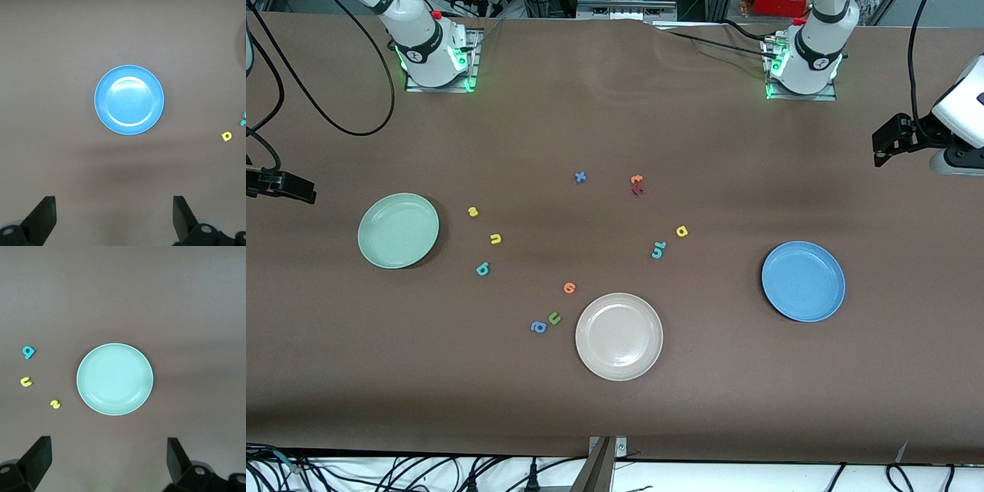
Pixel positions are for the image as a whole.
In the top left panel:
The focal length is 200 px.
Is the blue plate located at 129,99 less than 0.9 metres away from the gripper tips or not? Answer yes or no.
Yes.

